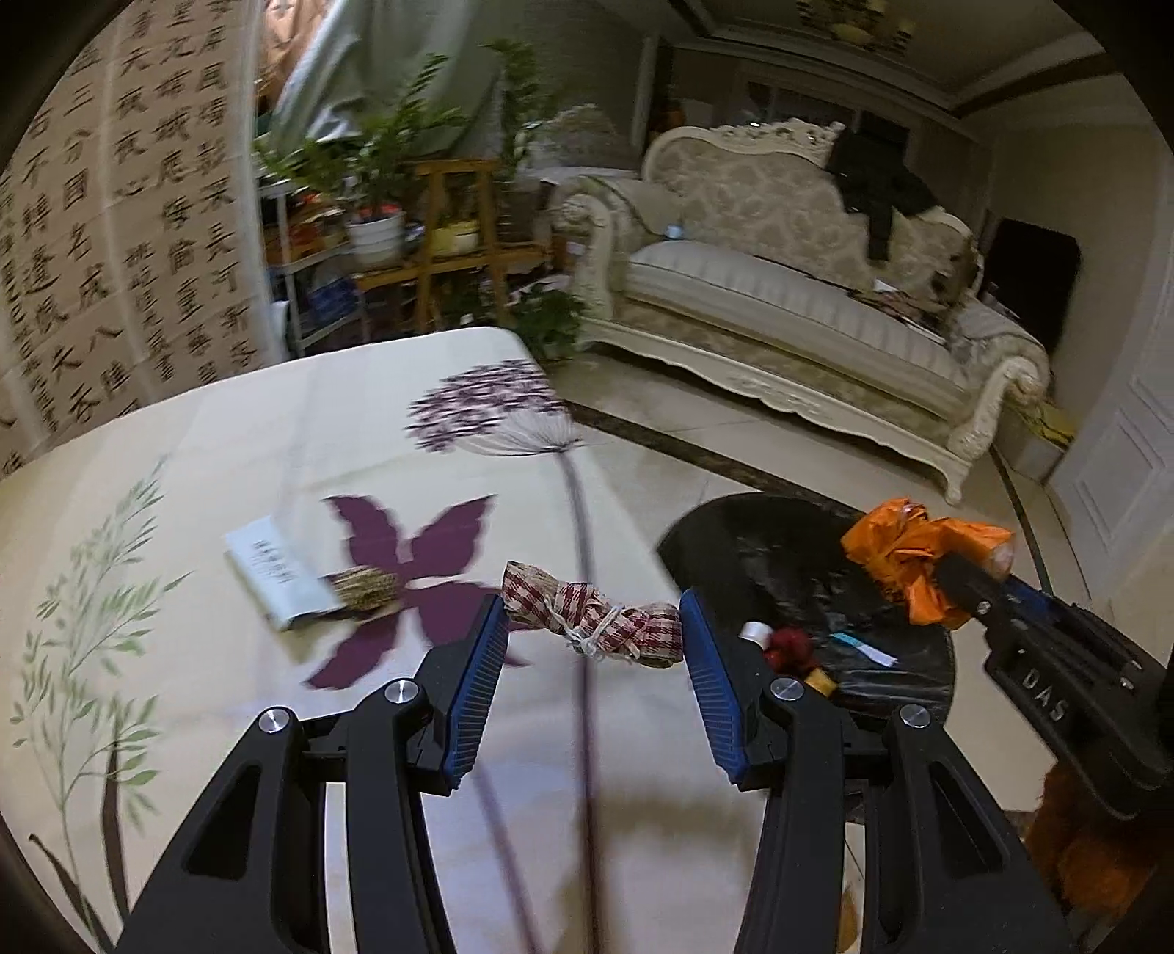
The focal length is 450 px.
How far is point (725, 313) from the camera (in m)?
1.309
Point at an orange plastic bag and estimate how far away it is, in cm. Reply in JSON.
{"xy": [894, 541], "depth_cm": 17.9}
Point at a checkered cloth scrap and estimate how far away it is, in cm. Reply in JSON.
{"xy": [596, 627], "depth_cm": 11.6}
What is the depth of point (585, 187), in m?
1.281
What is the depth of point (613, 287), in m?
1.454
